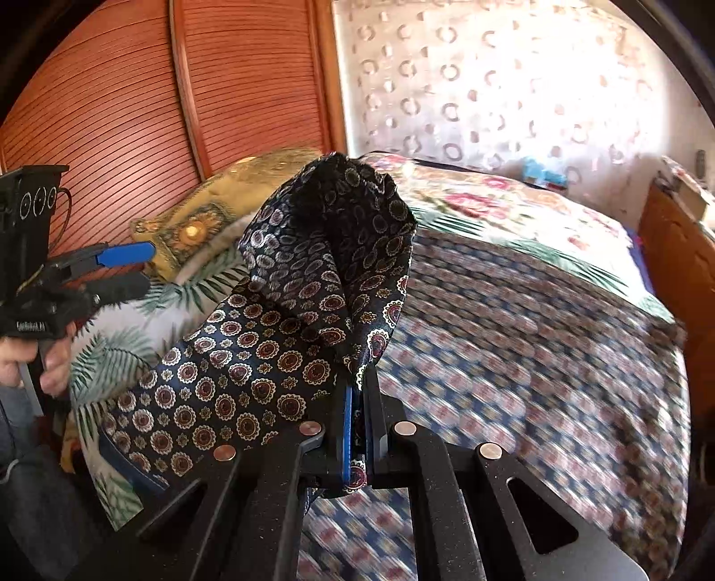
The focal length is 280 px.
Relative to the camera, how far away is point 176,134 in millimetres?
598

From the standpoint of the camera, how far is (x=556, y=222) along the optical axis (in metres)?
0.856

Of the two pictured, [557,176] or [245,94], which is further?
[557,176]

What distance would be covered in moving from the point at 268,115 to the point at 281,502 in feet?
3.878

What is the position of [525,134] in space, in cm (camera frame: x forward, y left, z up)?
(130.9, -108.4, 111.0)

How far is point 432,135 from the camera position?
1.666 meters

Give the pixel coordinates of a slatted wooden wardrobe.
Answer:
(135,111)

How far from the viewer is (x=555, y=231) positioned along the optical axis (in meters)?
0.809

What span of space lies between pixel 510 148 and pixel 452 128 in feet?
1.386

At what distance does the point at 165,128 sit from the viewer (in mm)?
554

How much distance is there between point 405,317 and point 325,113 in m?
1.270

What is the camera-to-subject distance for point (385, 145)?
1913mm

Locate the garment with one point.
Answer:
[276,358]

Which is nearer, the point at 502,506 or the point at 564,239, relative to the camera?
the point at 502,506

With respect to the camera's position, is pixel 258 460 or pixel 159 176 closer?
pixel 258 460

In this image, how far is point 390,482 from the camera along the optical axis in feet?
0.214

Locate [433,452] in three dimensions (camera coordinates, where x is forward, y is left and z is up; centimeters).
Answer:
(6.4, -2.0, -3.9)

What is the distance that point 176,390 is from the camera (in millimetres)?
153

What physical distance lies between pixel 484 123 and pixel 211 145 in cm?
163.8

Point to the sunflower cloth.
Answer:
[215, 215]
